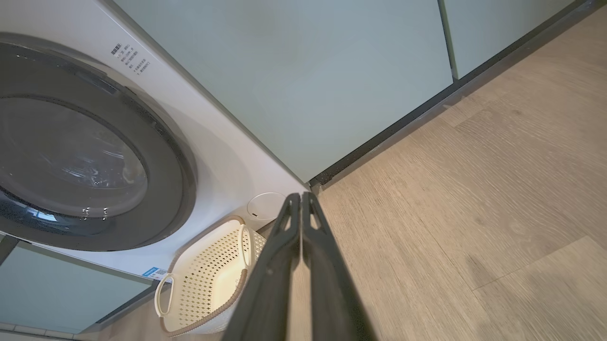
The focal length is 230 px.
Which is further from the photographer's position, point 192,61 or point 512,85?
point 512,85

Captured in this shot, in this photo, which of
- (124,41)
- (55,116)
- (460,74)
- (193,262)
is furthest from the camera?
(193,262)

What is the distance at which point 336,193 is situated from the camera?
0.62 metres

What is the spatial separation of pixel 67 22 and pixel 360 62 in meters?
0.44

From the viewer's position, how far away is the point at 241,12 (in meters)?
0.33

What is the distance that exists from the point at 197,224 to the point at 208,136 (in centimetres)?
27.5

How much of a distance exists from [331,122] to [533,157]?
0.38 meters

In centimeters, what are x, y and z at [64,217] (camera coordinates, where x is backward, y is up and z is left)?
(-48.9, -10.6, 52.2)

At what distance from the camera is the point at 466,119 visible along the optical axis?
53.0 cm

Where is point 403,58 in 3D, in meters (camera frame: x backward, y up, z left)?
(-0.438, 0.211, -0.192)

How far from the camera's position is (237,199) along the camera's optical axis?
570mm

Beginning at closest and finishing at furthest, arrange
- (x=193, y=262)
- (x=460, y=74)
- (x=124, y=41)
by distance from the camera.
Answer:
(x=124, y=41) → (x=460, y=74) → (x=193, y=262)

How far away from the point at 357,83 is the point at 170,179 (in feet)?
1.34

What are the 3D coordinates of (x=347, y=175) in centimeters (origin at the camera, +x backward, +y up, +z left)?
(-63.4, -1.7, -12.2)

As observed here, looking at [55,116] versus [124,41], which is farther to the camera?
[55,116]

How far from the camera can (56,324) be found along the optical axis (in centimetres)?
80.0

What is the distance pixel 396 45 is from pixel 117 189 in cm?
63.8

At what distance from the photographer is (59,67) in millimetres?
285

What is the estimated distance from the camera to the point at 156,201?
19.44 inches

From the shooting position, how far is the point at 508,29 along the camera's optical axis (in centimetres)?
44.6

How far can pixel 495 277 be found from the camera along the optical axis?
0.35 meters

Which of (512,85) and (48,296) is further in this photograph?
(48,296)
